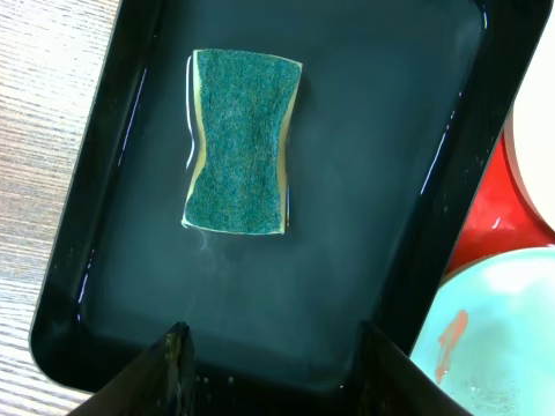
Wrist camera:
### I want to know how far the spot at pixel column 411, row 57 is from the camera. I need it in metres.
0.213 metres

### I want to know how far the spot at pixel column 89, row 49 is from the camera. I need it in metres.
0.198 metres

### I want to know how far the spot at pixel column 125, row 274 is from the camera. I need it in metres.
0.215 metres

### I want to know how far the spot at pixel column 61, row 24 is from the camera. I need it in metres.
0.195 metres

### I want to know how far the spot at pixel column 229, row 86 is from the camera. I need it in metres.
0.177 metres

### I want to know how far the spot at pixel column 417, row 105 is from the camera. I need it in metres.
0.217 metres

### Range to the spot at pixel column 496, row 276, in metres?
0.232 metres

